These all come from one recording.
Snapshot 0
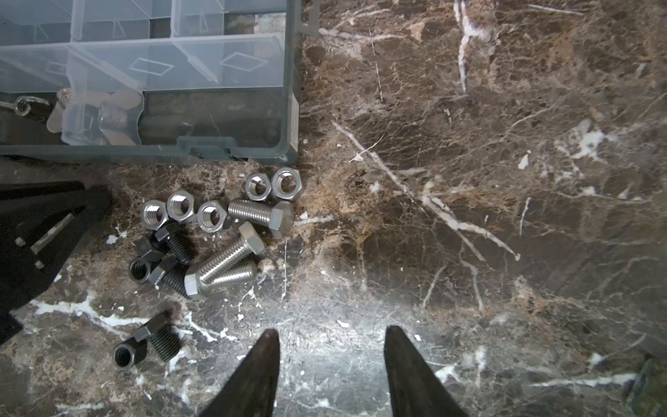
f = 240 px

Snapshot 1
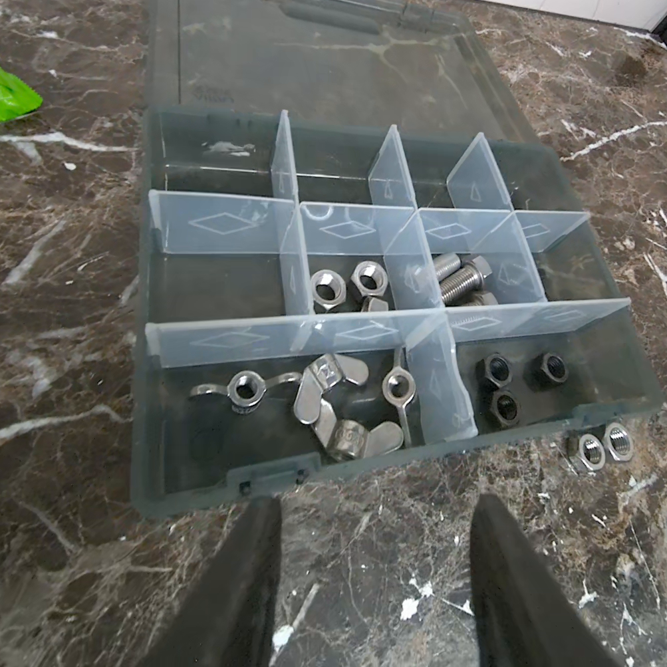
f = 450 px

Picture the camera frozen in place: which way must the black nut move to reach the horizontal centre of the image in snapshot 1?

Left.

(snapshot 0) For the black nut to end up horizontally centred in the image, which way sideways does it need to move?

Right.

